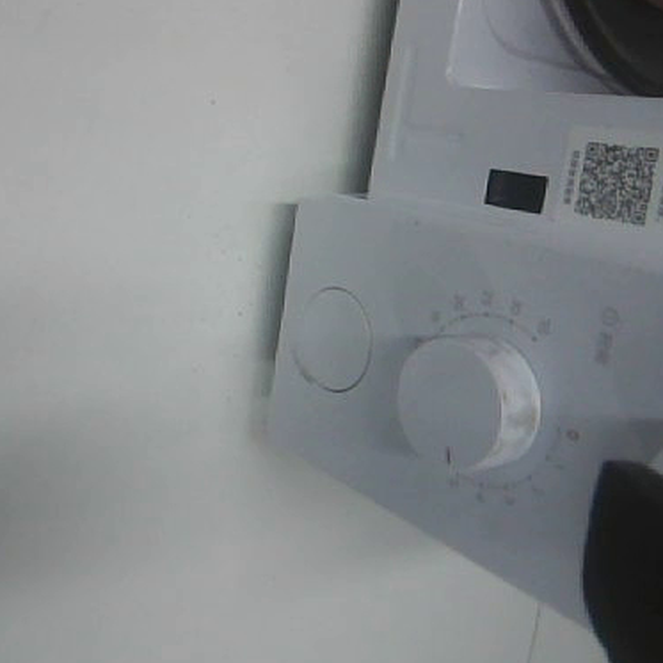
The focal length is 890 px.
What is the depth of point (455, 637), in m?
0.455
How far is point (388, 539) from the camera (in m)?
0.406
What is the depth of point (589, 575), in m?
0.123
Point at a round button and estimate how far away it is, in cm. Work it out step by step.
Pixel: (331, 340)
Opposite edges: (333, 288), (333, 391)
Span in the image = 391 − 288 = 103 px
Real span ≈ 3.5 cm
Depth = focal length × real span ÷ span in the image = 890 × 3.5 ÷ 103 = 30.2 cm
